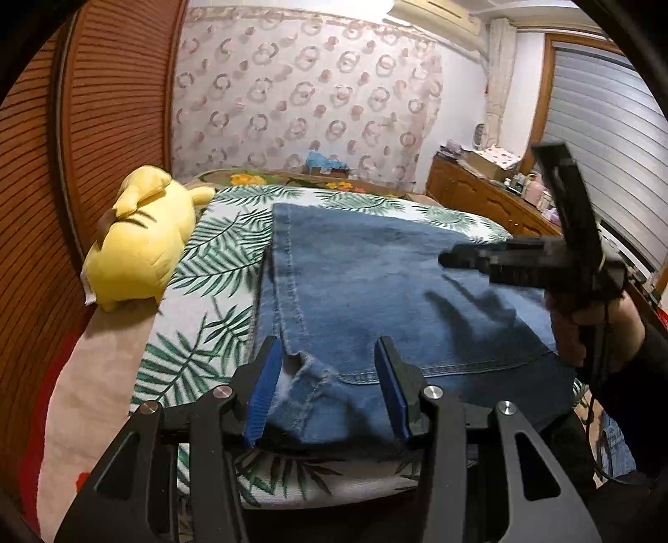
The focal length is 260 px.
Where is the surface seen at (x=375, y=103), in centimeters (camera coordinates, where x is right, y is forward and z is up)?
(37.9, 164.7, 138.4)

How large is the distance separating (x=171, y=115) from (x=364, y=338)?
4.035ft

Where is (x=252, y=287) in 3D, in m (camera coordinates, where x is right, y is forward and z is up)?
(-0.067, 0.228, -0.006)

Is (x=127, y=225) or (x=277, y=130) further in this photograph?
(x=277, y=130)

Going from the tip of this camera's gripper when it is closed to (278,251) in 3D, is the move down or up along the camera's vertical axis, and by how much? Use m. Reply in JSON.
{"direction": "up", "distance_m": 0.060}

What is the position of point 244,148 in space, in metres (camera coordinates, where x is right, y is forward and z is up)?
(-0.629, 1.717, 1.016)

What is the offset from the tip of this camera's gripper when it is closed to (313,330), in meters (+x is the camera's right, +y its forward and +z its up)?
(-0.009, 0.035, 0.003)

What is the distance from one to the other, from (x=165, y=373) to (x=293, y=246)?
0.144m

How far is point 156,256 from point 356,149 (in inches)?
74.16

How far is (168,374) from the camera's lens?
0.473ft

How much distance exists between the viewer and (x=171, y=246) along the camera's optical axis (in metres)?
0.442

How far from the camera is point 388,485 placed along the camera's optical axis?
114 mm

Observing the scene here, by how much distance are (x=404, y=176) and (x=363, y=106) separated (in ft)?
2.328

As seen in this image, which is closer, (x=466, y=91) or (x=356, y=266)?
(x=356, y=266)

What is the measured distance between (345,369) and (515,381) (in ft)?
0.425

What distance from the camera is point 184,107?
138.2cm

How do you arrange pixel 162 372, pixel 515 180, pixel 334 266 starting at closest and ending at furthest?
1. pixel 162 372
2. pixel 334 266
3. pixel 515 180

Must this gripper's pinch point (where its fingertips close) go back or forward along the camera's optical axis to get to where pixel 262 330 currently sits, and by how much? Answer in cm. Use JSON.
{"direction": "forward", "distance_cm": 4.0}

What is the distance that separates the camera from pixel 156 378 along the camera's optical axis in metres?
0.139

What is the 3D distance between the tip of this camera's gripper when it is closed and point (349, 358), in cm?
2.5

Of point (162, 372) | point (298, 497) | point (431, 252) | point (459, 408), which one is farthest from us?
point (431, 252)

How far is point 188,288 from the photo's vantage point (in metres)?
0.211

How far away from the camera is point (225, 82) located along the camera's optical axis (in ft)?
4.418

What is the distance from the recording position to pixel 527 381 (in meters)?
0.141

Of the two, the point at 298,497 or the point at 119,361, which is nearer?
the point at 298,497

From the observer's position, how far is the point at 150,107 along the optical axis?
0.629 meters

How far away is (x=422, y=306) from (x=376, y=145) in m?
2.039
